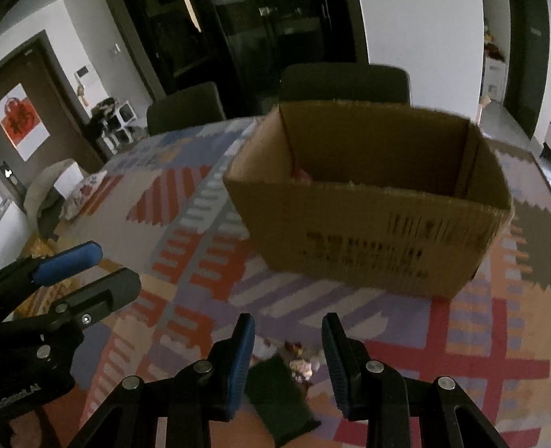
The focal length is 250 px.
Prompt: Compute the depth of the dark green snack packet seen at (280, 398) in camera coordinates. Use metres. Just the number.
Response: 0.198

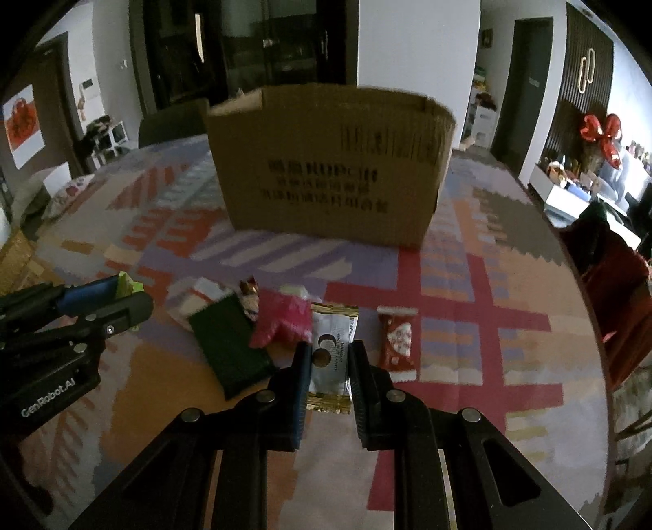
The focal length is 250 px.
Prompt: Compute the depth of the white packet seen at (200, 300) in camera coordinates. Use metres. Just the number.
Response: 0.220

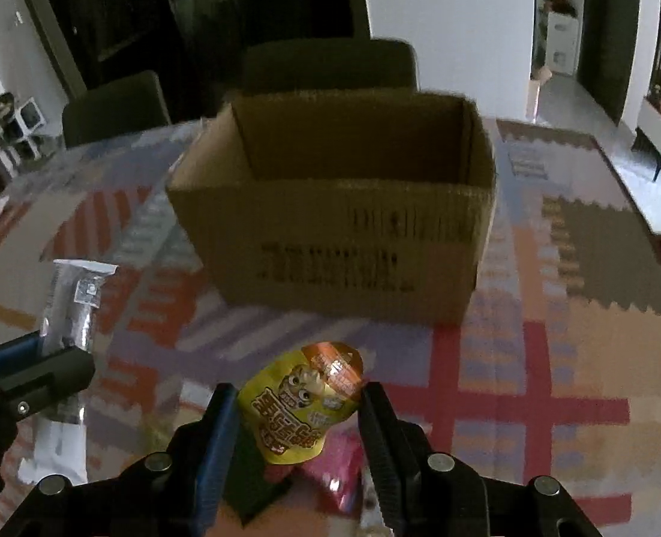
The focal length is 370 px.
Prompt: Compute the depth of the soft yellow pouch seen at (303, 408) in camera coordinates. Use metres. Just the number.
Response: 0.110

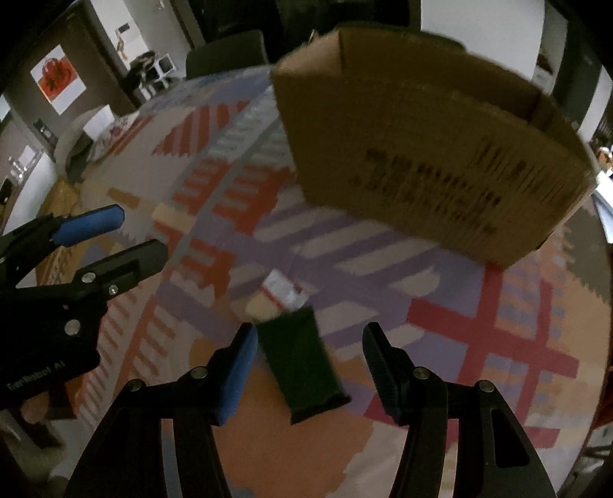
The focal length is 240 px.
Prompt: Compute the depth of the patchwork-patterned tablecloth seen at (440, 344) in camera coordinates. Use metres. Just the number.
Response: 0.175

